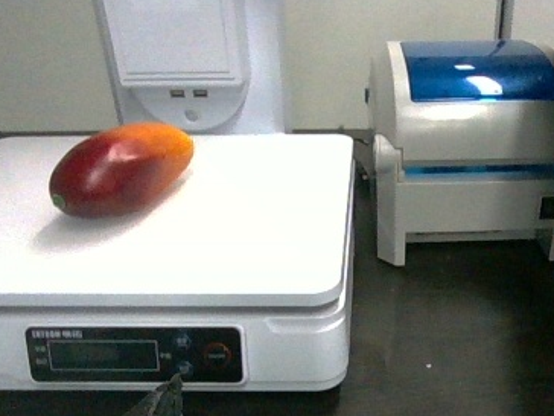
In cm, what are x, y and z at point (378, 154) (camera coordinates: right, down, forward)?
(8.3, -4.3, 50.3)

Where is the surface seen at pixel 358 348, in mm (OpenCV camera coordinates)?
(60, 104, 448)

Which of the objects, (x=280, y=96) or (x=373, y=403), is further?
(x=280, y=96)

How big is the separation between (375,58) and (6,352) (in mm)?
388

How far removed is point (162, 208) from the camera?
1.574 feet

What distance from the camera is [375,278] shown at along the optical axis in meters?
0.53

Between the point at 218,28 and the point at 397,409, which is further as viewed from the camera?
the point at 218,28

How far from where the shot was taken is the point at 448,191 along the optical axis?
19.85 inches

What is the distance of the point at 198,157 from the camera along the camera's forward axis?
582 mm

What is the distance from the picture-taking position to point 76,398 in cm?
41.3

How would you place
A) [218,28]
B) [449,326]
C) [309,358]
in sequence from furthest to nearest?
[218,28]
[449,326]
[309,358]

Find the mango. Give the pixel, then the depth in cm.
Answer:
(117, 169), 44.3 cm

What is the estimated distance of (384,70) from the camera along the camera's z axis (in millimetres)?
533

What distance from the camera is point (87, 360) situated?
387mm

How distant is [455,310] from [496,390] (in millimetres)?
97

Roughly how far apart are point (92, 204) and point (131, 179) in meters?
0.03

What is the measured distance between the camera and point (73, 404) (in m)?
0.41

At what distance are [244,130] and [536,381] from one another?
16.77 inches

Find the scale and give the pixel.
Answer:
(236, 233)
